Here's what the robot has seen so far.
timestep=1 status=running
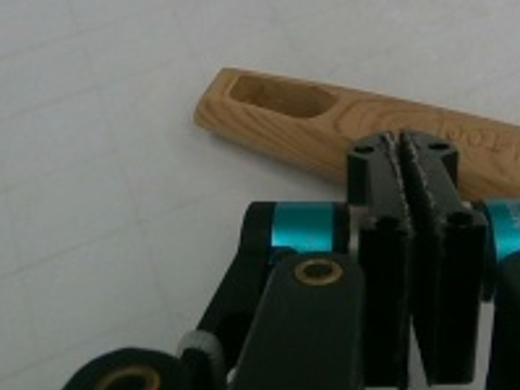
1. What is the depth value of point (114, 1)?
It's about 16cm away.
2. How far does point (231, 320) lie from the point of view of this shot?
7cm, roughly.
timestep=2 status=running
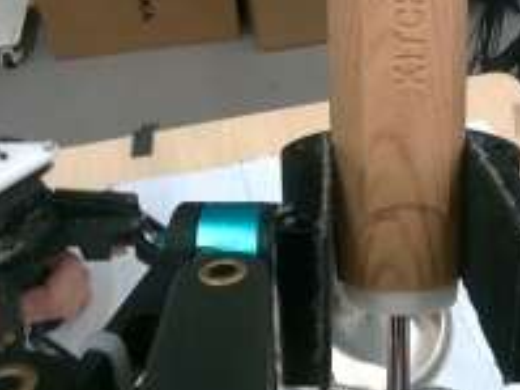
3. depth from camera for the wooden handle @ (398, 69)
9cm.
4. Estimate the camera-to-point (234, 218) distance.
Its depth is about 8cm.
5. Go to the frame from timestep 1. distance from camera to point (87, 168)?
It's roughly 13cm from the lens.
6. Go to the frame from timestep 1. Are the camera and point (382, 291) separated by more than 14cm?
nope
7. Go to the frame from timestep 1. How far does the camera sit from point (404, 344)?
About 8cm.
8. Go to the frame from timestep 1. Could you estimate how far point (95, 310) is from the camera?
Around 11cm.
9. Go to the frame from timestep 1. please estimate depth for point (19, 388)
I'd estimate 11cm.
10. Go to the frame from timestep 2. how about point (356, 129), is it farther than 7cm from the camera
yep
